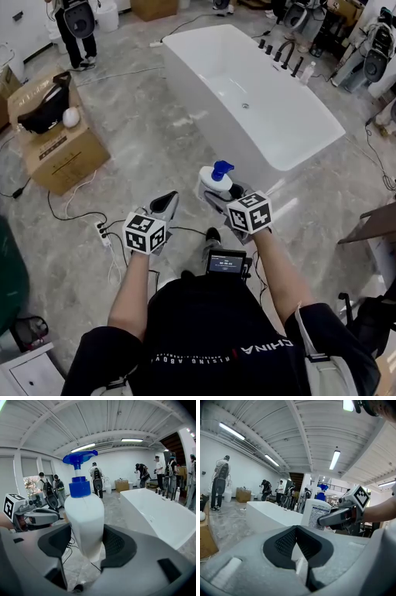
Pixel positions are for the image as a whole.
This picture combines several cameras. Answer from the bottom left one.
**Question:** Compare the depth of the point at <118, 511> and the point at <64, 466>; which is closer to the camera?
A. the point at <64, 466> B. the point at <118, 511>
**Answer:** B.

**Question:** Checking: how far is the point at <116, 493> from my camera right now?
A. 3.35 metres B. 1.96 metres
**Answer:** A.

**Question:** Distance of the point at <133, 466> from the lens?
A. 2.02 metres B. 3.48 metres
**Answer:** B.

**Question:** Could you estimate how far the point at <82, 469> is from the camera?
A. 3.66 metres B. 7.72 metres
**Answer:** A.

**Question:** Which one's further back, the point at <124, 473> or the point at <101, 452>?
A. the point at <101, 452> B. the point at <124, 473>
**Answer:** B.

